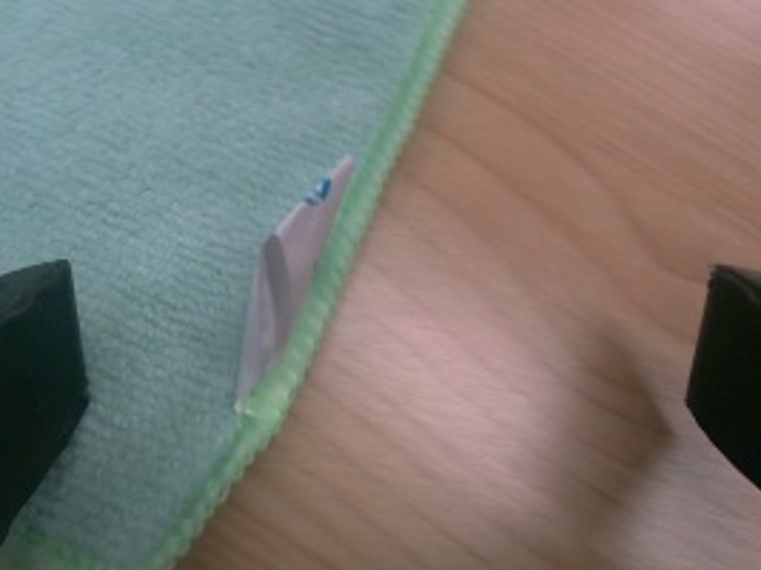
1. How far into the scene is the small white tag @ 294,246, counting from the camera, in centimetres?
11
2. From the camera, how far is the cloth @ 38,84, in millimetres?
106
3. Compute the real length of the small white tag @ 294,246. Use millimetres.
39
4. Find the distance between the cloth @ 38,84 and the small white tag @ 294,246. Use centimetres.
5
